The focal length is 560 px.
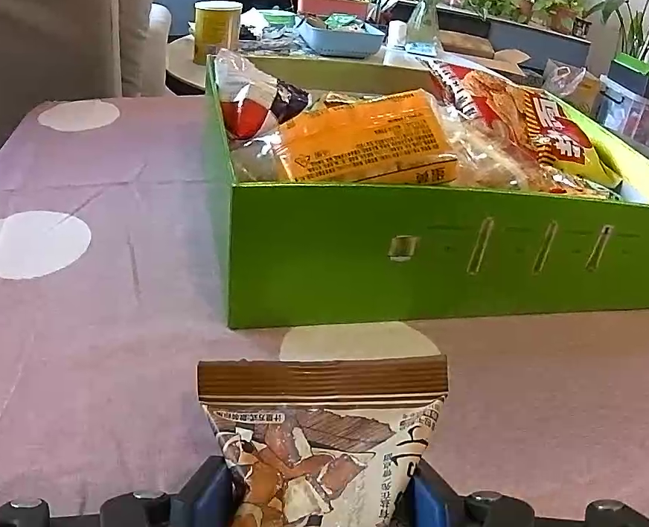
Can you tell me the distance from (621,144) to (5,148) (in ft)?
1.474

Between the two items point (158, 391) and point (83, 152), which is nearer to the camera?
point (158, 391)

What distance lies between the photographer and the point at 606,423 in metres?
0.217

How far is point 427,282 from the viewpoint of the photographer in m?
0.247

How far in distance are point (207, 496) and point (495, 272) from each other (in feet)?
0.594

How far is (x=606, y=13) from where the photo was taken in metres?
2.638

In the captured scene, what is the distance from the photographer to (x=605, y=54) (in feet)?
9.096

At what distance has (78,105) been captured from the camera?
454 mm

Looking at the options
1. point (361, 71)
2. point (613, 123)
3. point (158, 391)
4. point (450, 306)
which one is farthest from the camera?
point (613, 123)

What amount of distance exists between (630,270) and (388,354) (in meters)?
0.149

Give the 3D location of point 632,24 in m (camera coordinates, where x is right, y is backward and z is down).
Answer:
(1.743, -2.649, -1.431)

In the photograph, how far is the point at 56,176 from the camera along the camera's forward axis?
33.9cm

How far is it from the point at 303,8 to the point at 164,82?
58.2cm

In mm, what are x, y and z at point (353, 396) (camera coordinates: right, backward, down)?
(8, -142, 34)

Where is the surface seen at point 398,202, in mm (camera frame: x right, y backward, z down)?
(29, -220, -25)

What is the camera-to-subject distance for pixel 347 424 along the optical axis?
0.136 meters

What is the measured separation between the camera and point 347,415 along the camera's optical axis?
0.452 feet

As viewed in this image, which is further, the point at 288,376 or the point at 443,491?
the point at 288,376

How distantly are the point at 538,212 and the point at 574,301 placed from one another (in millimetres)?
70

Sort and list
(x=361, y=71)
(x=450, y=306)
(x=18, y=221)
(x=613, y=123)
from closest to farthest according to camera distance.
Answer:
1. (x=450, y=306)
2. (x=18, y=221)
3. (x=361, y=71)
4. (x=613, y=123)

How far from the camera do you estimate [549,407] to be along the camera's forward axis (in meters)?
0.222

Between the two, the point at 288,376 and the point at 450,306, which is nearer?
the point at 288,376

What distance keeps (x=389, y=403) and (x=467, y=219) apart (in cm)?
11.5
